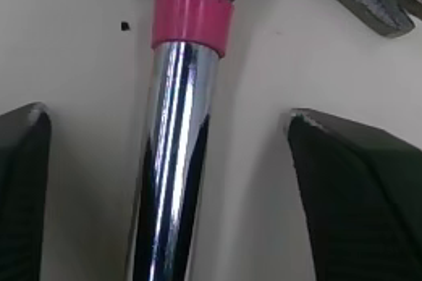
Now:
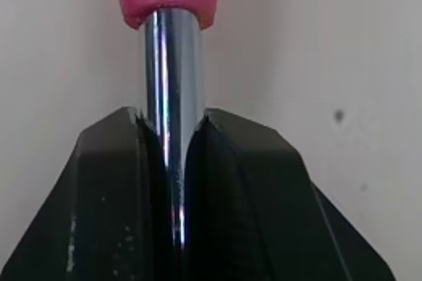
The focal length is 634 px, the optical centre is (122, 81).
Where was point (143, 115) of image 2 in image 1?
on the gripper
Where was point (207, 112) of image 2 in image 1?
on the gripper
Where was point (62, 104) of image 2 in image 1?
out of view
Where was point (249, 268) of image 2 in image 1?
on the gripper
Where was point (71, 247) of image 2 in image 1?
on the gripper
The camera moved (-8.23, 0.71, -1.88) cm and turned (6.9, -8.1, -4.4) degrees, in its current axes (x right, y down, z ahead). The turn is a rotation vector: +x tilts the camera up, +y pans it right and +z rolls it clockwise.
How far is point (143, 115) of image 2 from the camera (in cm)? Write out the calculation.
Match in image 1: it moves with the camera, so can't triangulate
Depth ≈ 9.6 cm
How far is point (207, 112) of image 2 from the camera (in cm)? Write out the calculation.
Match in image 1: it moves with the camera, so can't triangulate
Depth ≈ 9.4 cm
